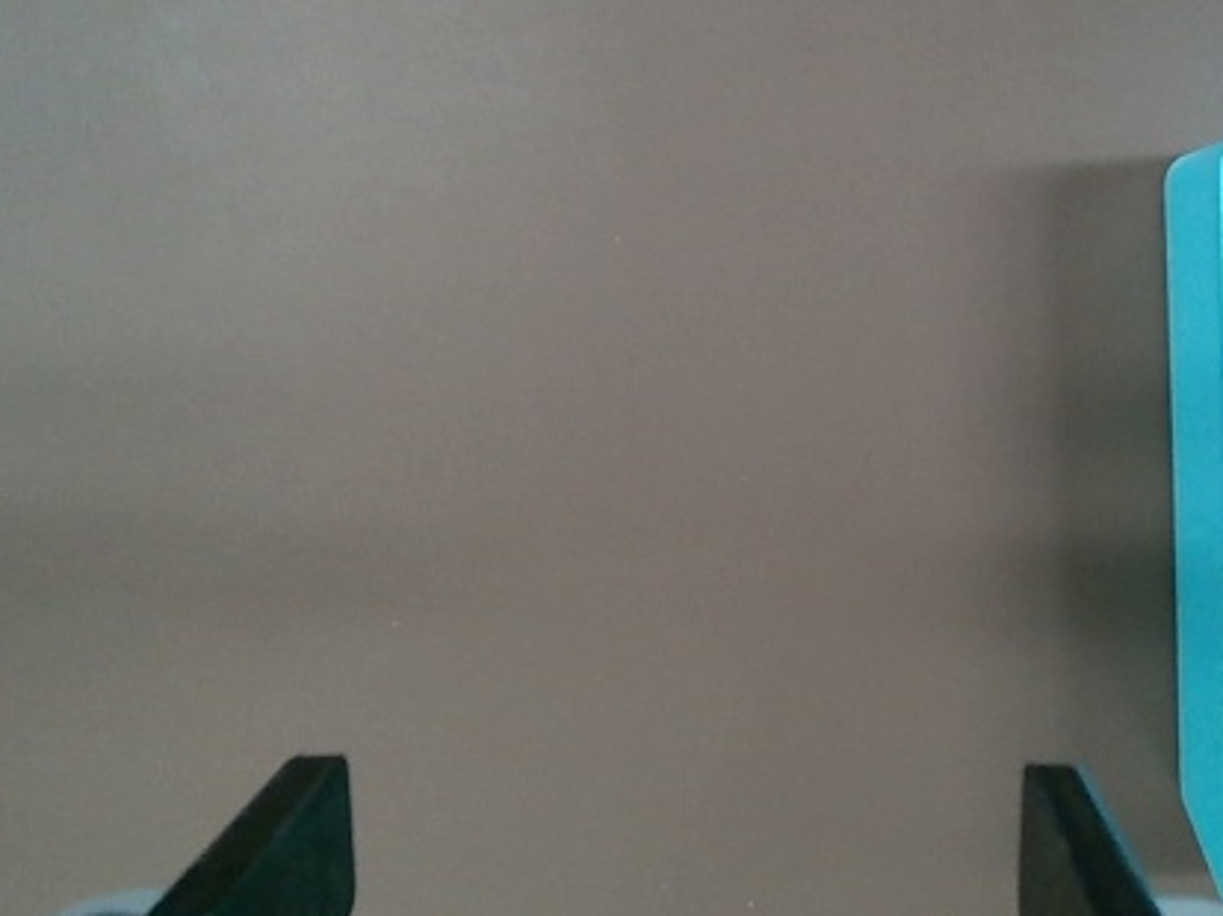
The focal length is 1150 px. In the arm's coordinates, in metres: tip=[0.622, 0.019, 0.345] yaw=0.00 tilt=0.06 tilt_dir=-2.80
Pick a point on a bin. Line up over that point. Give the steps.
Bin: at (1209, 548)
Spot straight below the gripper: (785, 401)
Offset right in the image ≈ 0.168 m
Offset up in the image ≈ -0.050 m
Image right, in the arm's axes = (cos(yaw), sin(yaw)) = (cos(0.00), sin(0.00)) = (1.000, 0.000)
Image up, in the arm's axes = (-sin(yaw), cos(yaw)) = (0.000, 1.000)
Move = offset right · image right + offset up · image up = 0.168 · (1.000, 0.000) + (-0.050) · (0.000, 1.000) = (0.168, -0.050) m
Target = tip + move = (0.622, 0.019) + (0.168, -0.050) = (0.790, -0.031) m
Distance to move = √(0.168² + (-0.050)²) = 0.175 m
Already lined up (within 0.02 m)? 0.175 ≥ 0.02, so no
